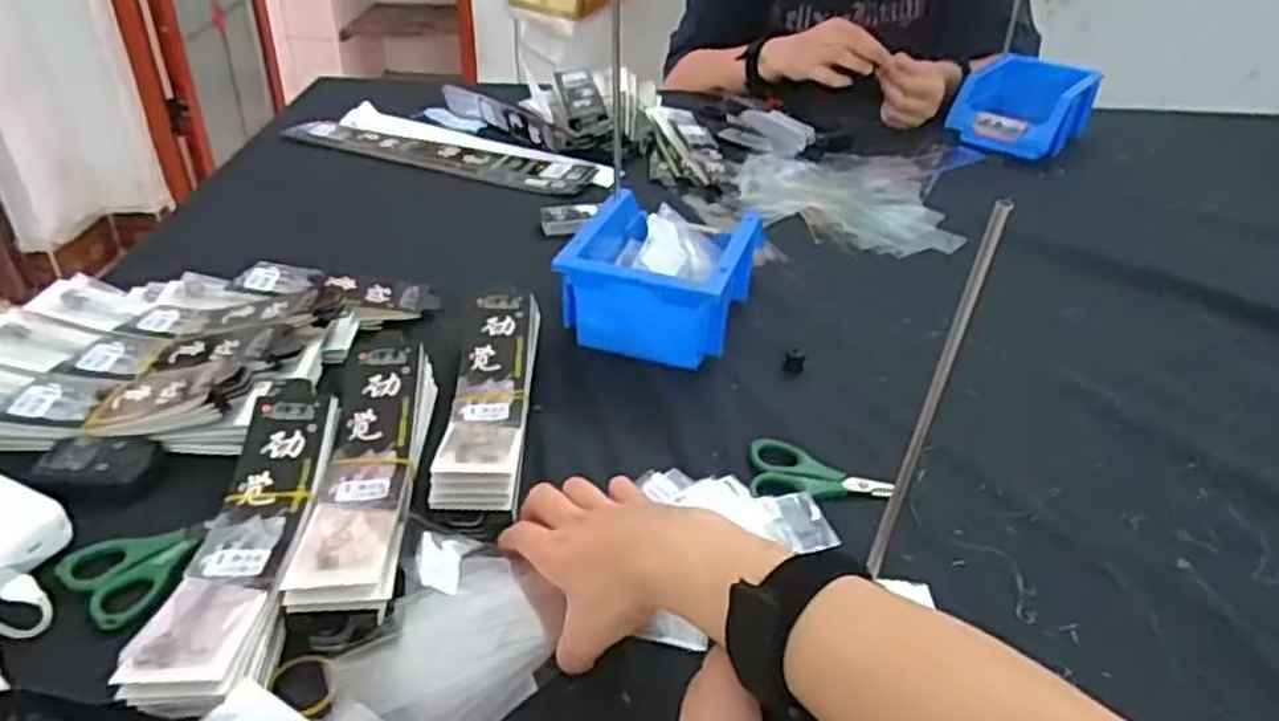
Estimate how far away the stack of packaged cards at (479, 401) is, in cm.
56.9
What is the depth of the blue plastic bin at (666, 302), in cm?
66.8
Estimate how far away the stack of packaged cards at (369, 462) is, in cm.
50.7
